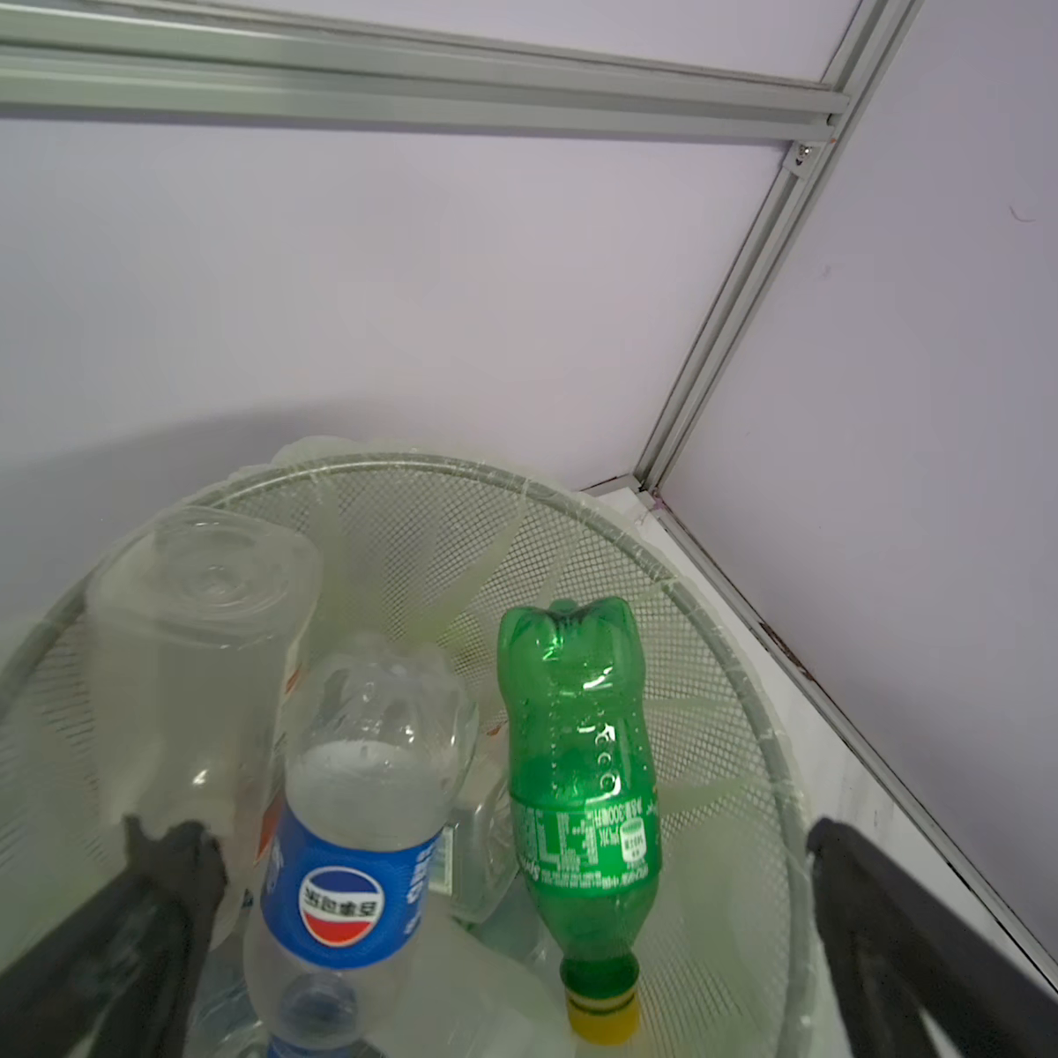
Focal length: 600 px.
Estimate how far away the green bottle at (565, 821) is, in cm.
23.2
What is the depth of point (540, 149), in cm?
38.5
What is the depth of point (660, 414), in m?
0.722
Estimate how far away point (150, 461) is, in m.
0.387
